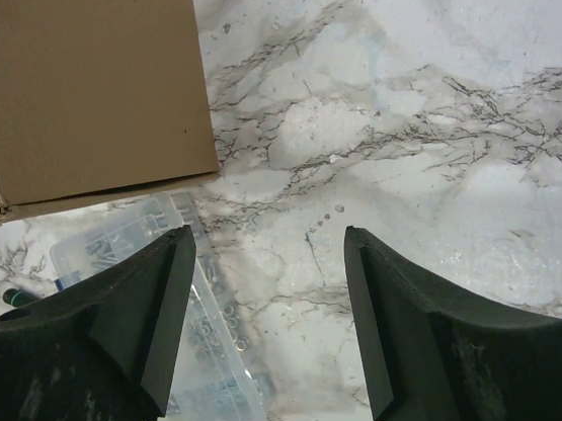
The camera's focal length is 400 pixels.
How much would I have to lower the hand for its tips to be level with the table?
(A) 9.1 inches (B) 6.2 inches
B
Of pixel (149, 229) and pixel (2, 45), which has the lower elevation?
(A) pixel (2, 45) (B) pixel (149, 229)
B
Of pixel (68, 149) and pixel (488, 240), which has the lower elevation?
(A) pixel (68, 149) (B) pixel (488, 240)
B
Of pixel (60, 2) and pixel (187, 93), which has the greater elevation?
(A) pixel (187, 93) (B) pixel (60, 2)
B
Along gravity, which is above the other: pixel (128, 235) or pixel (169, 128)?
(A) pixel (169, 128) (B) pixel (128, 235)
A
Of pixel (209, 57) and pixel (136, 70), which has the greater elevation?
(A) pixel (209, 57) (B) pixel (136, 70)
B
